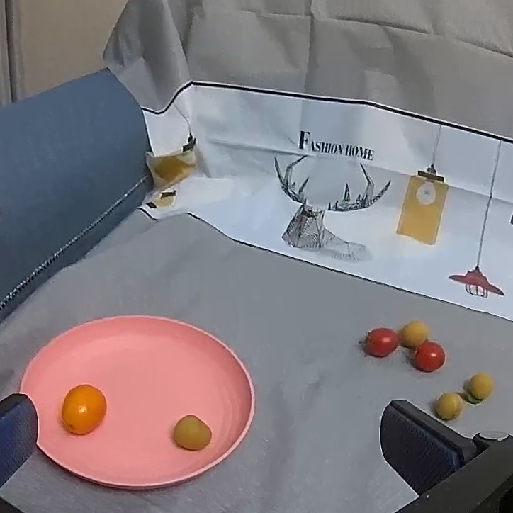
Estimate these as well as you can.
**Suppose this picture is shown in an ordinary, unmirrored preview. Does the yellow-green fruit at pixel column 193, row 433 appear on the right or left side of the orange fruit at pixel column 82, row 408?
(a) right
(b) left**
(a) right

**In Hebrew reading order, which of the orange fruit at pixel column 82, row 408 or the yellow-green fruit at pixel column 193, row 433 would be read first?
(a) the yellow-green fruit
(b) the orange fruit**
(a) the yellow-green fruit

